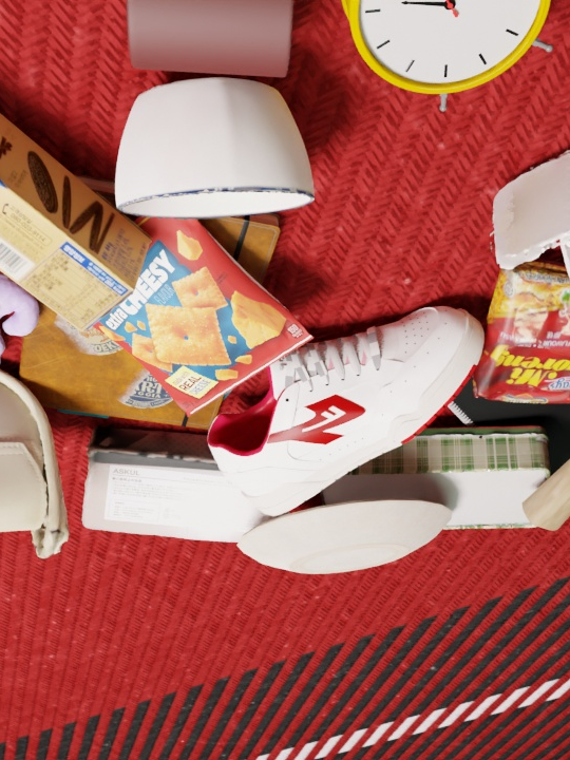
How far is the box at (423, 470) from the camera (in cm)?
87.4
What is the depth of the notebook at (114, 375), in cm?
73.8
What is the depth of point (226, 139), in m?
0.54
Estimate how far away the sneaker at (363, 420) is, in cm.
75.1
